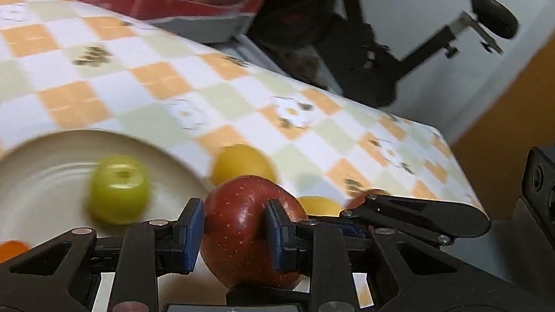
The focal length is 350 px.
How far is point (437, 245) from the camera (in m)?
0.17
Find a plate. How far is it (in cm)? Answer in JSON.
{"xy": [31, 198], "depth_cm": 21.2}
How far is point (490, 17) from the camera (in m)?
0.86
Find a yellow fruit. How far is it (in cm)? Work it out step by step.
Pixel: (236, 160)
Edges: (213, 165), (271, 162)
Span in the image = √((271 − 213)² + (165 − 162)²) = 58 px
Real span ≈ 4.7 cm
Depth = focal length × real span ÷ span in the image = 350 × 4.7 ÷ 58 = 28.4 cm
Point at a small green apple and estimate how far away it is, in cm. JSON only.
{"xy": [119, 185], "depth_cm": 21.5}
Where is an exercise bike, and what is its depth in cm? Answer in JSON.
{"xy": [298, 15], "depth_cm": 136.7}
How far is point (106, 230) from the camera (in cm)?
22.7
